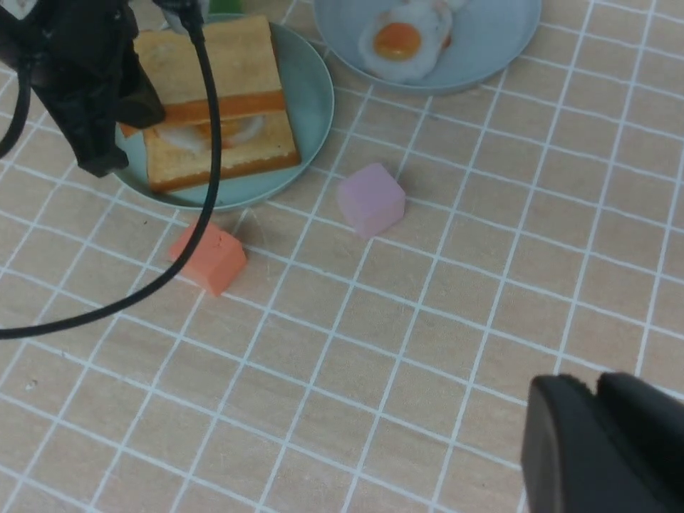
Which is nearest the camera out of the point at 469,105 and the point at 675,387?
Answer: point at 675,387
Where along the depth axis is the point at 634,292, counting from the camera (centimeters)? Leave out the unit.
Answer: 44.4
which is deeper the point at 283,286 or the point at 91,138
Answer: point at 283,286
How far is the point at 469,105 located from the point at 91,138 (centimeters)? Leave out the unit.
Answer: 29.5
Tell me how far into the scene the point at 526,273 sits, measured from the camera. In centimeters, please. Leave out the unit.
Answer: 45.2
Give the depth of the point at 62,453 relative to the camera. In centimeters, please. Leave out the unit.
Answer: 40.5
